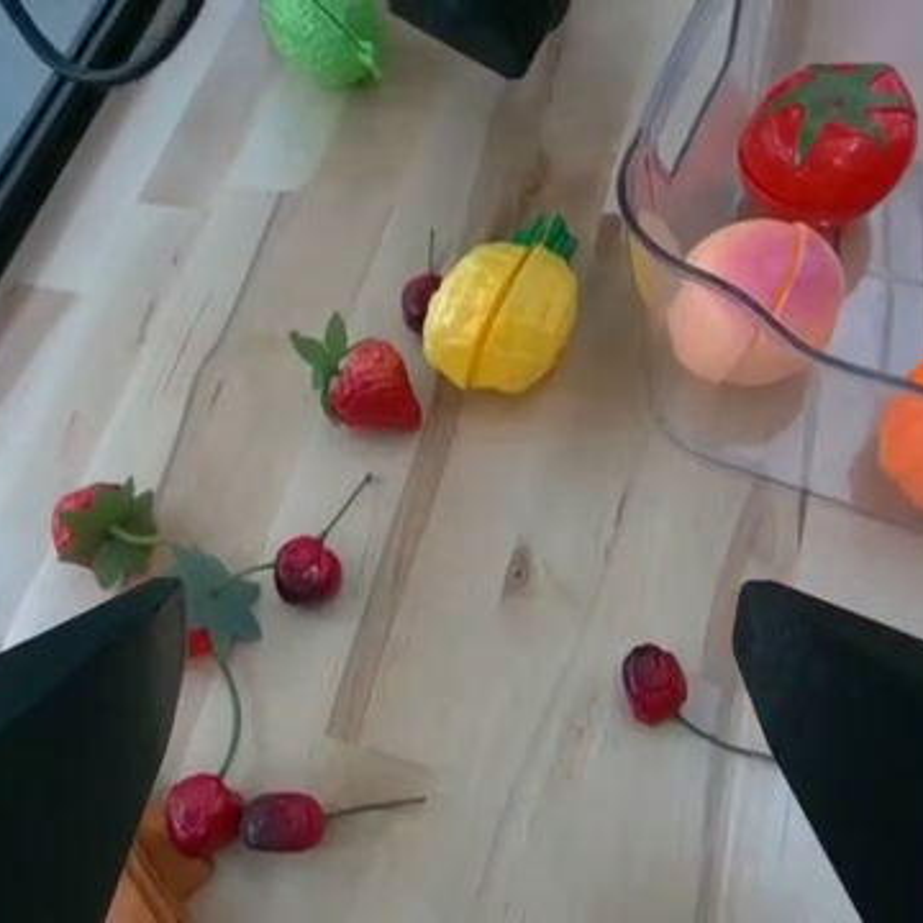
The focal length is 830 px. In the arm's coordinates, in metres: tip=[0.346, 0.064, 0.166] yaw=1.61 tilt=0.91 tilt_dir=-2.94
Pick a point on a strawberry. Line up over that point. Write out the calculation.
Strawberry: pixel (362, 380)
Going straight down, the gripper lands at: (539, 810)
Error right in the image ≈ -0.047 m
Error up in the image ≈ 0.138 m
Image right, in the arm's axes = (cos(yaw), sin(yaw)) = (cos(1.61), sin(1.61)) = (-0.039, 0.999)
Image up, in the arm's axes = (-sin(yaw), cos(yaw)) = (-0.999, -0.039)
Move = error right × image right + error up × image up = -0.047 × (-0.039, 0.999) + 0.138 × (-0.999, -0.039) = (-0.136, -0.052) m
Target = tip + move = (0.346, 0.064) + (-0.136, -0.052) = (0.210, 0.012) m
Distance to move = √((-0.136)² + (-0.052)²) = 0.146 m
Already lined up (within 0.02 m)? 0.146 ≥ 0.02, so no
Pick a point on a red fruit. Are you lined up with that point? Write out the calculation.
Red fruit: pixel (652, 675)
Going straight down, the gripper lands at: (539, 810)
Error right in the image ≈ 0.036 m
Error up in the image ≈ 0.032 m
Image right, in the arm's axes = (cos(yaw), sin(yaw)) = (cos(1.61), sin(1.61)) = (-0.039, 0.999)
Image up, in the arm's axes = (-sin(yaw), cos(yaw)) = (-0.999, -0.039)
Move = error right × image right + error up × image up = 0.036 × (-0.039, 0.999) + 0.032 × (-0.999, -0.039) = (-0.033, 0.035) m
Target = tip + move = (0.346, 0.064) + (-0.033, 0.035) = (0.313, 0.099) m
Distance to move = √((-0.033)² + 0.035²) = 0.048 m
Lined up (within 0.02 m)? 0.048 ≥ 0.02, so no
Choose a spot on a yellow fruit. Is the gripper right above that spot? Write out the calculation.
Yellow fruit: pixel (498, 324)
Going straight down, the gripper lands at: (539, 810)
Error right in the image ≈ 0.004 m
Error up in the image ≈ 0.143 m
Image right, in the arm's axes = (cos(yaw), sin(yaw)) = (cos(1.61), sin(1.61)) = (-0.039, 0.999)
Image up, in the arm's axes = (-sin(yaw), cos(yaw)) = (-0.999, -0.039)
Move = error right × image right + error up × image up = 0.004 × (-0.039, 0.999) + 0.143 × (-0.999, -0.039) = (-0.143, -0.002) m
Target = tip + move = (0.346, 0.064) + (-0.143, -0.002) = (0.203, 0.062) m
Distance to move = √((-0.143)² + (-0.002)²) = 0.143 m
Lined up (within 0.02 m)? 0.143 ≥ 0.02, so no
